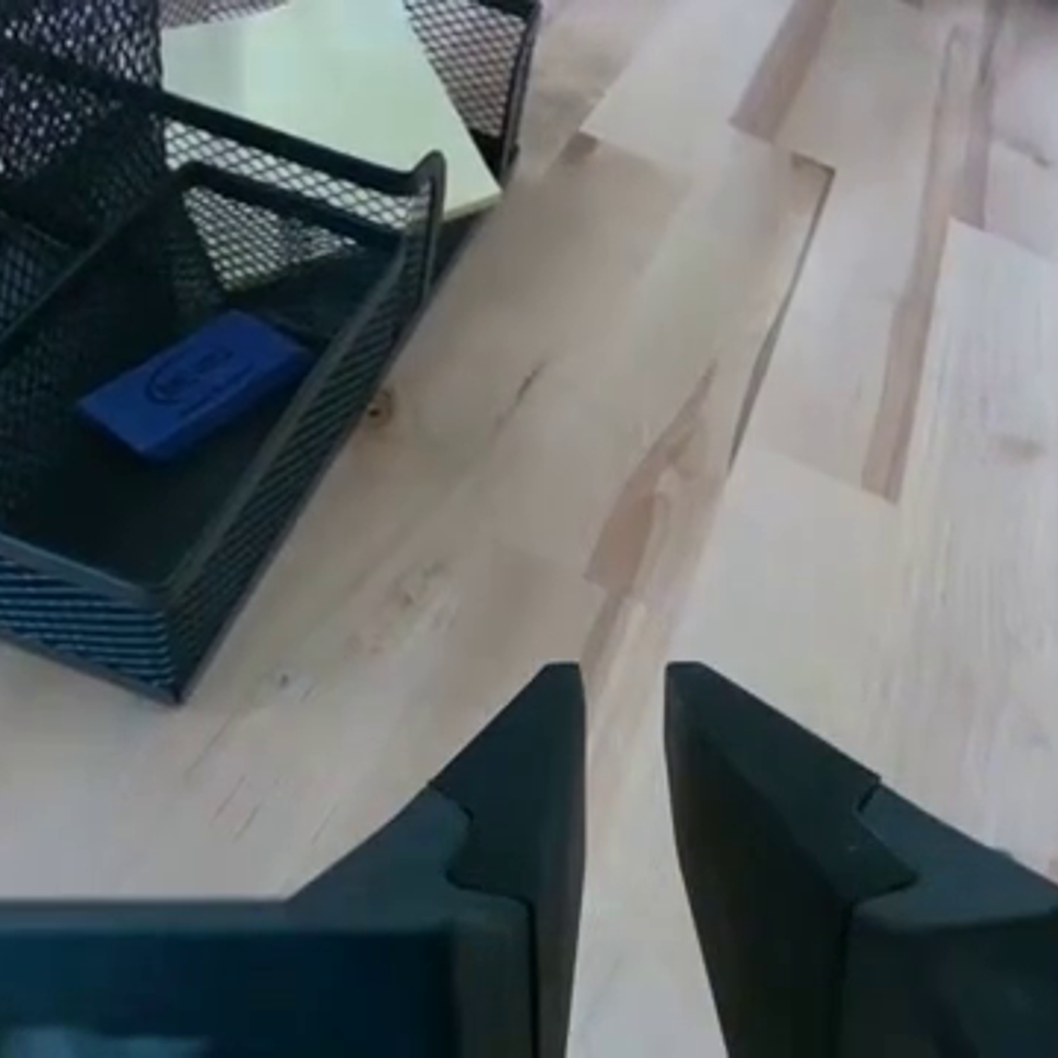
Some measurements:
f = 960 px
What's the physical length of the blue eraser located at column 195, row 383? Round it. 5 centimeters
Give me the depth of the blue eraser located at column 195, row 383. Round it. 21 centimeters
